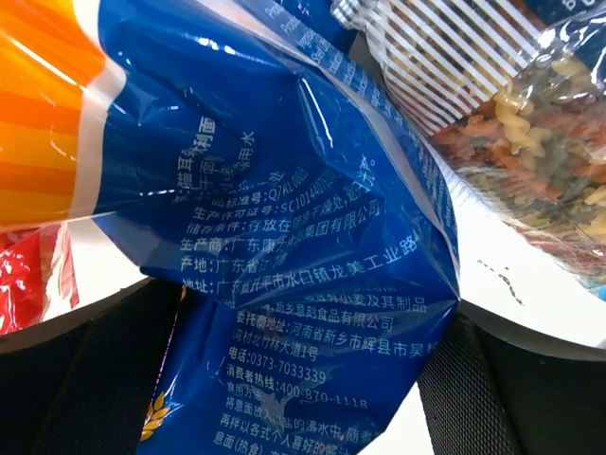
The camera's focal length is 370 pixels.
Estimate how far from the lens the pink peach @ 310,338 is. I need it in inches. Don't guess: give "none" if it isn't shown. none
camera to the point at 289,172 distance pls
I need it in inches. 3.5
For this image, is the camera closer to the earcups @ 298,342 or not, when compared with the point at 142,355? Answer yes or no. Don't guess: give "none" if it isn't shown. none
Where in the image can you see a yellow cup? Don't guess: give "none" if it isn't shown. none
how far away is the crinkled blue-orange bag @ 284,218 from the point at 499,198
I need it in inches. Don't guess: give "none" if it isn't shown. 3.7
